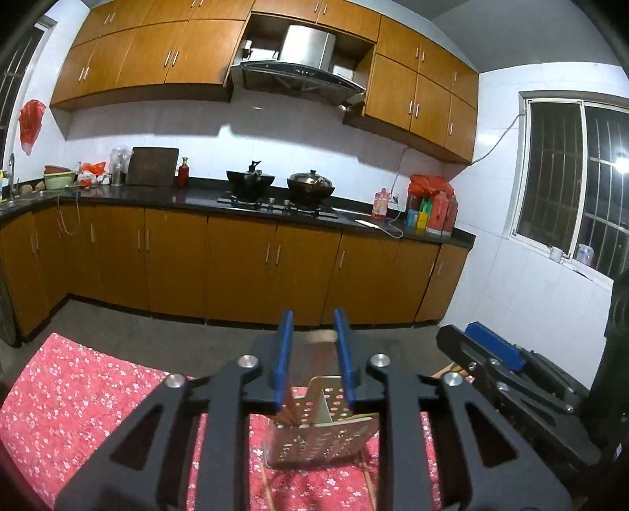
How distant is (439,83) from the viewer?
1365 millimetres

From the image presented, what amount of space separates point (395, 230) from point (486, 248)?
834 mm

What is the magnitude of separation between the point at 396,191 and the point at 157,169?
6.414ft

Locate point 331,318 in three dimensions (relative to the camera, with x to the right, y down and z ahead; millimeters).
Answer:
(117, 414, 1579)

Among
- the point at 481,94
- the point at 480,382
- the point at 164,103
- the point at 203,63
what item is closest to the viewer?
the point at 480,382

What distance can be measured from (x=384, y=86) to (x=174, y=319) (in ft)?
6.861

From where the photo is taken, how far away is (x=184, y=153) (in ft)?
4.871

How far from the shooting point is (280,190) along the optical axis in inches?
68.00

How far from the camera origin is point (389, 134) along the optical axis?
168.1 cm

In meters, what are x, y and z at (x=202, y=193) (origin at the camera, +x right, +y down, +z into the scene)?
(-0.713, -0.405, 1.404)

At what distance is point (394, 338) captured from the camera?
165.0cm

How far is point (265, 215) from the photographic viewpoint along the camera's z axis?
123.9 cm

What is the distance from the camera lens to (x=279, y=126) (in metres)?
1.597

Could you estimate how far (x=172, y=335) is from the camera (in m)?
1.196

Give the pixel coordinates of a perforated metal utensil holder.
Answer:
(319,436)

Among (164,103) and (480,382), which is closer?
(480,382)

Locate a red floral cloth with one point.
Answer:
(78, 409)

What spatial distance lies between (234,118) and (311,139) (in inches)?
23.80

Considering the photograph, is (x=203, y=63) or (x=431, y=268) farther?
(x=431, y=268)

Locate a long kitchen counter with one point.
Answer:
(197, 198)
